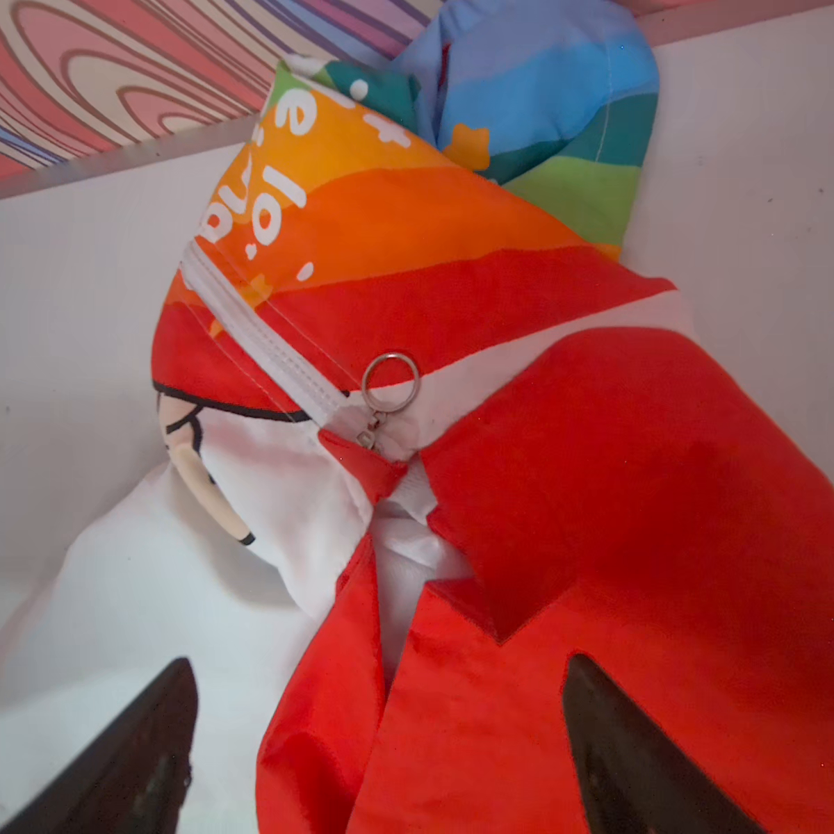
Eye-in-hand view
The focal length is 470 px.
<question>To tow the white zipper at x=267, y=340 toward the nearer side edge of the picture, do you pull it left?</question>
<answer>yes</answer>
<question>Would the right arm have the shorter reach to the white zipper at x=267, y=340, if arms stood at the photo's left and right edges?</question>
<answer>no</answer>
